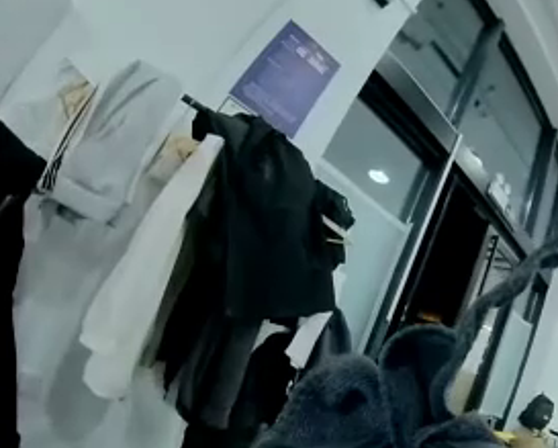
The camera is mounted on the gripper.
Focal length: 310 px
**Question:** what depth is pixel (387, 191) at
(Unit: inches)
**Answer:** 80.1 in

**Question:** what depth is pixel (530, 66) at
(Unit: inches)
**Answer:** 105.4 in

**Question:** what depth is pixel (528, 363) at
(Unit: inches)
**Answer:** 103.4 in

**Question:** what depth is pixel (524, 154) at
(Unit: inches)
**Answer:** 113.2 in

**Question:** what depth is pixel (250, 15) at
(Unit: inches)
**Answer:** 48.4 in

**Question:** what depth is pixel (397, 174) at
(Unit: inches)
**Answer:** 82.0 in

